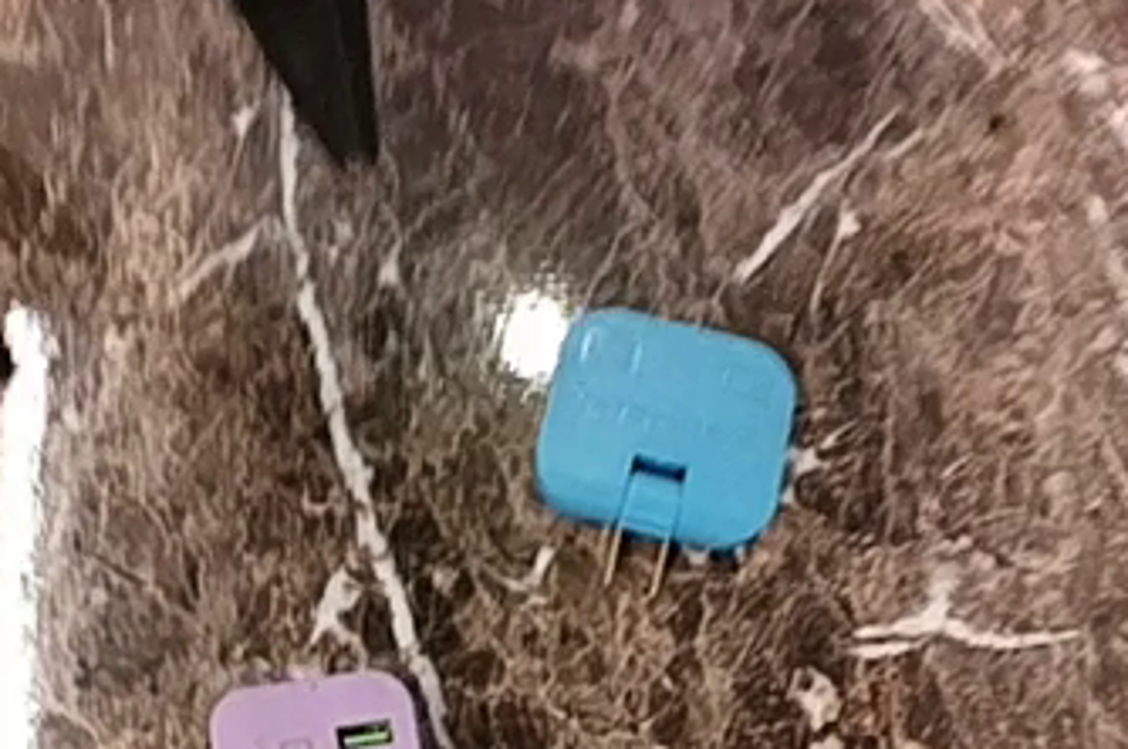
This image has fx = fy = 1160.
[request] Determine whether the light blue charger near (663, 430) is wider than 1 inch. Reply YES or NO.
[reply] YES
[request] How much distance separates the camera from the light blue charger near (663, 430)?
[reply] About 11.8 inches.
